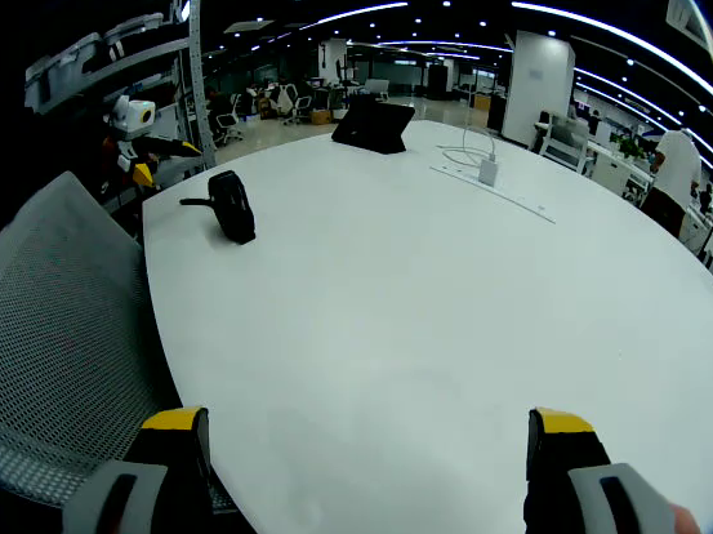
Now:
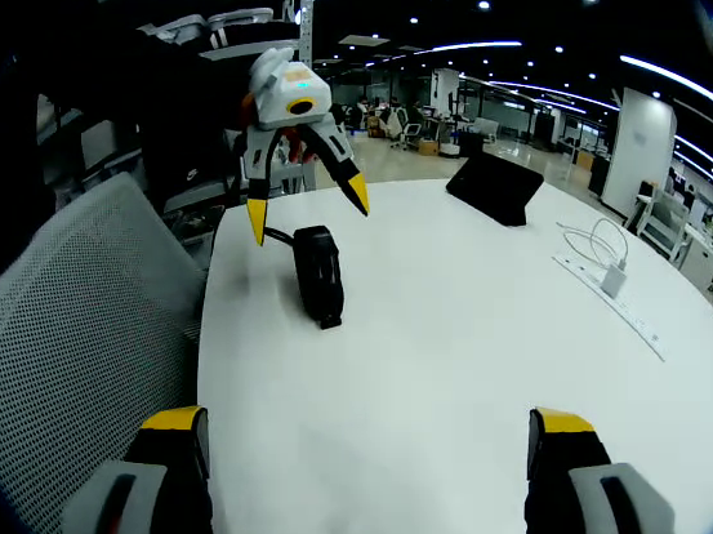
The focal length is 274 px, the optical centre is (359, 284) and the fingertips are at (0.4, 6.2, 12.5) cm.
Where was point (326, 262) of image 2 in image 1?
[236, 191]
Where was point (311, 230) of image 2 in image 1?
[220, 175]
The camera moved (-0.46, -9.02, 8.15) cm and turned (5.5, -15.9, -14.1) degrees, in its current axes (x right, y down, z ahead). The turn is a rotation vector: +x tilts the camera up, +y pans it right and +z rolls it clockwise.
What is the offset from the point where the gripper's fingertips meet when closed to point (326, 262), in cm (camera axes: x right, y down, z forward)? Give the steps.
Match in image 1: (236, 191)
Lens distortion: too large to triangulate
Estimated depth ≈ 27.6 cm
Right of the camera = (x - centre x) * depth / focal length = (326 - 359) * 27.6 / 274 = -3.3 cm
Down from the camera = (y - centre y) * depth / focal length = (262 - 284) * 27.6 / 274 = -2.2 cm
Offset = (right, down, depth) - fingertips = (-3.3, -2.2, 27.6) - (0.4, 6.2, 12.5) = (-3.7, -8.4, 15.1) cm
Between the fingers? no
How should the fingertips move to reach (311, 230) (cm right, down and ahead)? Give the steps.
Match in image 1: (220, 175)
Lens distortion: too large to triangulate
Estimated depth ≈ 29.7 cm
Right of the camera ≈ -5.4 cm
Down from the camera ≈ -6.0 cm
Offset = (right, down, depth) - fingertips = (-5.4, -6.0, 29.7) - (0.4, 6.2, 12.5) = (-5.8, -12.2, 17.2) cm
Between the fingers? no
